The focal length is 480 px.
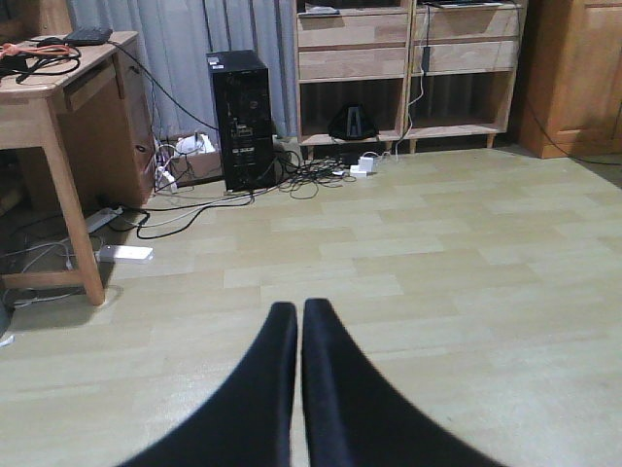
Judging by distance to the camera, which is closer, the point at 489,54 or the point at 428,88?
the point at 489,54

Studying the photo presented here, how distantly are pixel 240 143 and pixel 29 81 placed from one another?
1029mm

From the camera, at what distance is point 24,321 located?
58.23 inches

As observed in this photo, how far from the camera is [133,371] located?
1280mm

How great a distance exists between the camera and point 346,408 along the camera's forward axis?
0.07m

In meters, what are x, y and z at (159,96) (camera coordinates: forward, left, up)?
(2.794, 0.811, 0.671)

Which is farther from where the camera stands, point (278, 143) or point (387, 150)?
point (278, 143)

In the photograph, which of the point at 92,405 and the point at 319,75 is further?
the point at 319,75

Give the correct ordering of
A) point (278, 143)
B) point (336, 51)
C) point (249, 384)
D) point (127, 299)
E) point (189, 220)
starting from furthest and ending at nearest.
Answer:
point (278, 143), point (336, 51), point (189, 220), point (127, 299), point (249, 384)

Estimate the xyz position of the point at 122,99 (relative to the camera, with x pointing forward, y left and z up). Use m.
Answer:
(2.054, 0.753, 0.480)

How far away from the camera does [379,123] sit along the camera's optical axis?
9.302 ft

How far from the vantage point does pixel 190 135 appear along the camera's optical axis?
2.60 metres

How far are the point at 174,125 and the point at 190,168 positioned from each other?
0.52 metres

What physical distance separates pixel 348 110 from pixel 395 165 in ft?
1.29

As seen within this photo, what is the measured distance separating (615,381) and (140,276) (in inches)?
56.64

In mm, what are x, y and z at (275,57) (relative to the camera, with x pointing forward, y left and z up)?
(2792, 142, 897)

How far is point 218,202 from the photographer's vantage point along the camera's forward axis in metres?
2.25

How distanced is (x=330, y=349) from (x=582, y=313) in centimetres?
165.7

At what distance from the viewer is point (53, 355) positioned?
4.399 ft

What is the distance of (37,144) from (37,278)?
432 millimetres

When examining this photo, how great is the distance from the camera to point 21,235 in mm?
1889

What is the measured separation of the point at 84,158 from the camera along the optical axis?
214.5 centimetres

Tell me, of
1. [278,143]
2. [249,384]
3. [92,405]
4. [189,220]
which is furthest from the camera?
[278,143]
